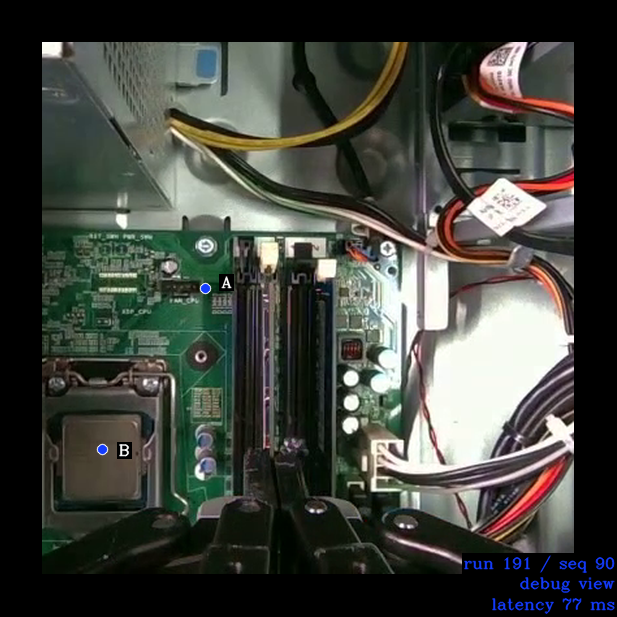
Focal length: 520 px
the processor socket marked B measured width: 1.2 in.
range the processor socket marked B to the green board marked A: 2.9 in.
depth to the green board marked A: 8.1 in.
